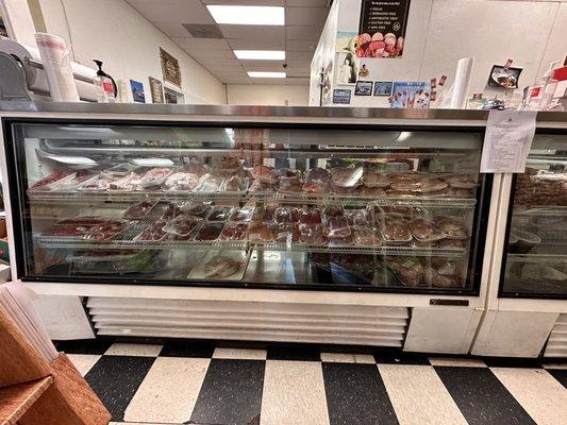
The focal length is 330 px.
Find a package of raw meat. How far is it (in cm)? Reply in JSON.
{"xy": [53, 181], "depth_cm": 177.4}
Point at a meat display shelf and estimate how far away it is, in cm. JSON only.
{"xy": [248, 197], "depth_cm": 181.5}
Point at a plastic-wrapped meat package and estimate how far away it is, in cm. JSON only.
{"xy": [106, 230], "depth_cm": 193.0}
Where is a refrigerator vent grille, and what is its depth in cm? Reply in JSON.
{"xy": [250, 322], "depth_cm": 182.0}
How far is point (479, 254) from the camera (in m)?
1.670
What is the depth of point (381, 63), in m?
2.651
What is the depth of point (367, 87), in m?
2.695
